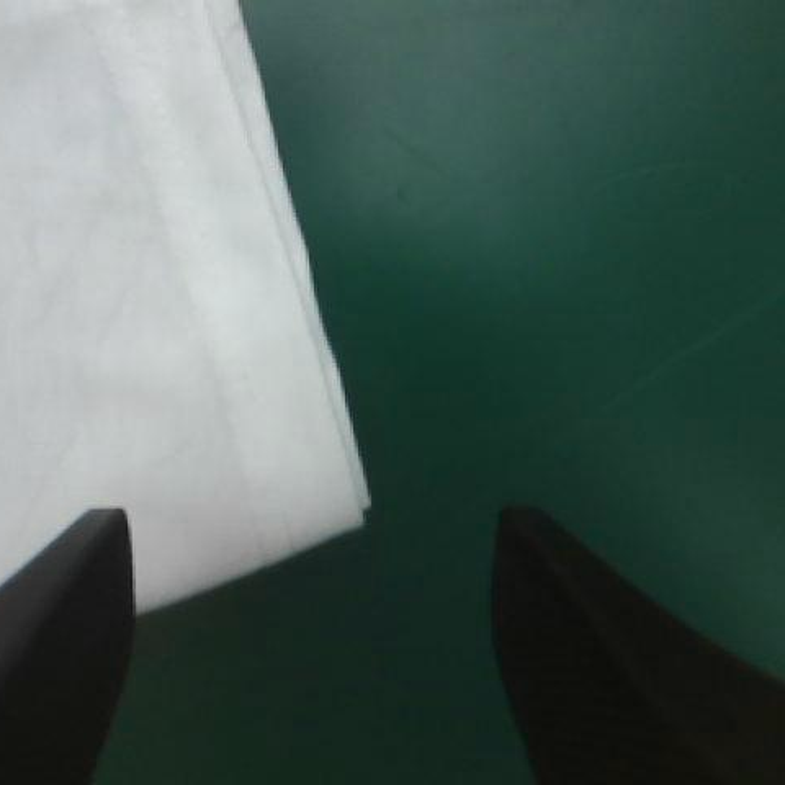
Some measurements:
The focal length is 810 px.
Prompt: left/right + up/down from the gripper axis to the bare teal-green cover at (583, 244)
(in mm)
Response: 55 millimeters right, then 33 millimeters up

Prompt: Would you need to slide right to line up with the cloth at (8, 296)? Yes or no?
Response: no

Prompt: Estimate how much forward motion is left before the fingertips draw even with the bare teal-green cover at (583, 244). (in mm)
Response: ~64 millimeters

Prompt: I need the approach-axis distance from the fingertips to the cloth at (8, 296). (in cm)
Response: ~5.7 centimeters

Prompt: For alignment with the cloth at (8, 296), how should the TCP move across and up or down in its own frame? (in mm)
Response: 62 millimeters left, then 24 millimeters up

